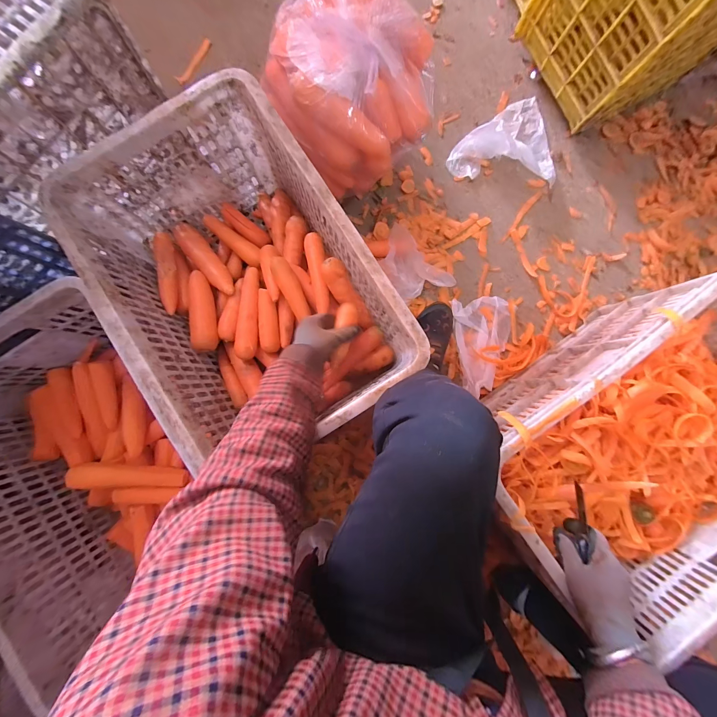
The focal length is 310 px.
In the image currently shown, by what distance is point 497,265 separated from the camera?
71.0 centimetres

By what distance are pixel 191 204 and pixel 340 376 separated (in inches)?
17.37

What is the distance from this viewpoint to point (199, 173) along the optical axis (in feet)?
1.79

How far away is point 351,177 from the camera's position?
0.56 meters

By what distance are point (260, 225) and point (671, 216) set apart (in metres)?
0.93

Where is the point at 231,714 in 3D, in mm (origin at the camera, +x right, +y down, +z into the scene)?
(-64, 179, 155)

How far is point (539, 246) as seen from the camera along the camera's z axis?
2.329ft

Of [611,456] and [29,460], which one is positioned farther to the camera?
[29,460]

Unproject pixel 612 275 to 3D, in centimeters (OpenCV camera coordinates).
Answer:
(58.1, -19.0, 70.6)

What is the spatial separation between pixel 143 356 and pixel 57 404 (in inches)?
11.22

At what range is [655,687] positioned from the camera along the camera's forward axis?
30.8 centimetres

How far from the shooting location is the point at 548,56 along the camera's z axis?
2.178 feet

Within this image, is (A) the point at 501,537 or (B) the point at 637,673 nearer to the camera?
(B) the point at 637,673

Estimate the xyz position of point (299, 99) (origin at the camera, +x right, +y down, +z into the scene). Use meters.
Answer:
(-0.087, -0.378, 0.451)

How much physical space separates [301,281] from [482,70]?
688 millimetres

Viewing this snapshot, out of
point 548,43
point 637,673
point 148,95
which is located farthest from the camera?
point 548,43

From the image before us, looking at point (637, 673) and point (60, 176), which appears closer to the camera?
point (637, 673)

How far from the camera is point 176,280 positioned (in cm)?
59.1

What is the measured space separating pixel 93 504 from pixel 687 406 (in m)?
1.03

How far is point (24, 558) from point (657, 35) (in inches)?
51.10

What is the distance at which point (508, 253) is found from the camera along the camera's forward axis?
27.92 inches

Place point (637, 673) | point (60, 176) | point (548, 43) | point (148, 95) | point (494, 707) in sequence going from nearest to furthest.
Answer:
point (494, 707) → point (637, 673) → point (60, 176) → point (148, 95) → point (548, 43)

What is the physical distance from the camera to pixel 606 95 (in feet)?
2.00
